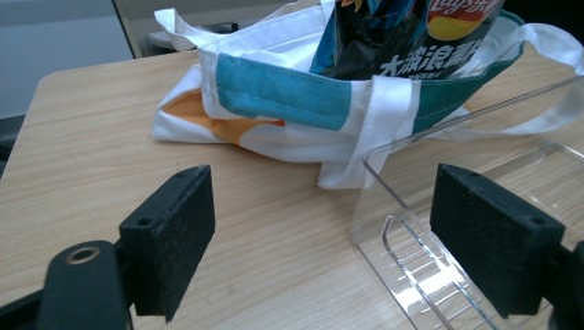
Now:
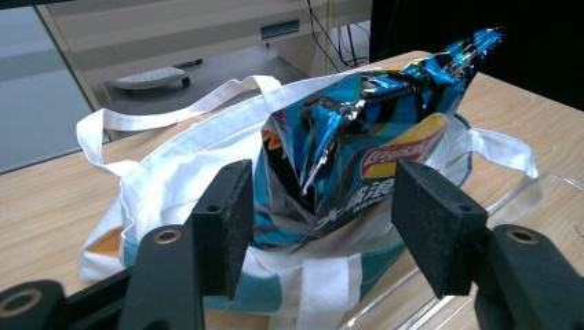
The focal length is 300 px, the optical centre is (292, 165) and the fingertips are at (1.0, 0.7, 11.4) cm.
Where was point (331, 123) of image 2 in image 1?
out of view
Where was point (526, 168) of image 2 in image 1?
[576, 65]
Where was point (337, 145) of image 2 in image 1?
out of view
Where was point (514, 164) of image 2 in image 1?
[563, 59]
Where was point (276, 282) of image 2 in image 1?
[348, 87]
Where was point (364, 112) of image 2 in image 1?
out of view
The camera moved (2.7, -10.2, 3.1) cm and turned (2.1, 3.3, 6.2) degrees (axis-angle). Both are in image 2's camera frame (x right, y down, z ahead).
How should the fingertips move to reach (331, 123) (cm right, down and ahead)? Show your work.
In image 1: out of view, so can't triangulate
Depth ≈ 14.2 cm
Right of the camera = (x − centre x) × depth ÷ focal length = (331 − 292) × 14.2 ÷ 300 = 1.8 cm
Down from the camera = (y − centre y) × depth ÷ focal length = (123 − 165) × 14.2 ÷ 300 = -2.0 cm
Offset = (right, down, depth) − fingertips = (1.8, -2.0, 14.2) − (1.0, 0.7, 11.4) = (0.8, -2.7, 2.8) cm
Between the fingers? no
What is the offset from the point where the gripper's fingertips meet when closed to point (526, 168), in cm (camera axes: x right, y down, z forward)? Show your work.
In image 1: (576, 65)
Lens distortion: small
With the camera's turn undone = (576, 65) rotated by (-2.1, -3.3, -6.2) degrees = (531, 54)
Parallax in y = 54 − 168 = -114 px
Pixels from centre = 54 − 165 = -111 px
Depth = (focal length × move down − pixels from centre × move ahead) ÷ parallax = (300 × (-10.2) − (-111) × 3.1) ÷ (-114) = (-3060 − (-344.1)) ÷ (-114) = -2715.9 ÷ (-114) = 23.8 cm
Right of the camera ≈ 18.8 cm
Down from the camera ≈ 0.3 cm
Offset = (right, down, depth) − fingertips = (18.8, 0.3, 23.8) − (1.0, 0.7, 11.4) = (17.8, -0.4, 12.4) cm
Between the fingers? no
